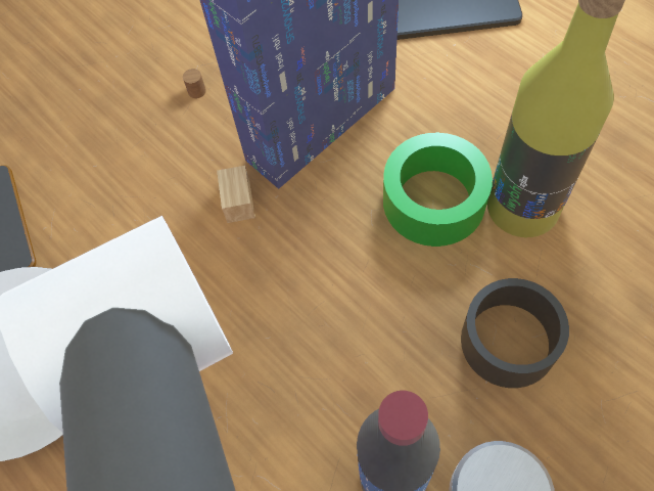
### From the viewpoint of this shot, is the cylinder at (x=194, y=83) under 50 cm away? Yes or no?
no

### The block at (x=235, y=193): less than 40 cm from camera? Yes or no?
no

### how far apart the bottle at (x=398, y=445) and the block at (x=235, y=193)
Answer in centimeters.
As the crow flies, the bottle at (x=398, y=445) to the block at (x=235, y=193) is 37.5 cm.

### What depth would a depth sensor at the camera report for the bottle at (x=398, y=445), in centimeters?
As far as I can tell, the bottle at (x=398, y=445) is 44.0 cm from the camera.

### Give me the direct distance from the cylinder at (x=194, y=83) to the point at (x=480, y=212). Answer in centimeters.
The point at (x=480, y=212) lies at a distance from the cylinder at (x=194, y=83) of about 35.9 cm.

